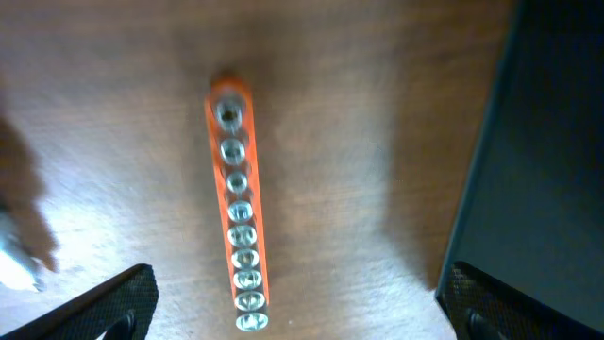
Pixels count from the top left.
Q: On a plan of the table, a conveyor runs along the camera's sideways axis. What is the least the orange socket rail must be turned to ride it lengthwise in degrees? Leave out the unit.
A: 90
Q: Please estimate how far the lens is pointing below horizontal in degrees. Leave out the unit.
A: 58
